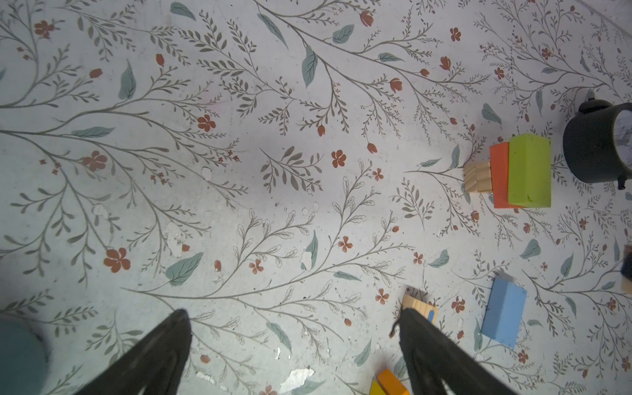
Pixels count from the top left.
Does the end effector need a leftward or rightward shift to align with the green block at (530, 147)?
[1] right
[2] left

[1] right

How far from the camera would you say the green block is?
[1] 8 in
[2] 4 in
[3] 16 in
[4] 2 in

[1] 8 in

In the image seen by the wrist camera, must the arm shift upward or downward to aim at the green block?
[1] up
[2] down

[1] up

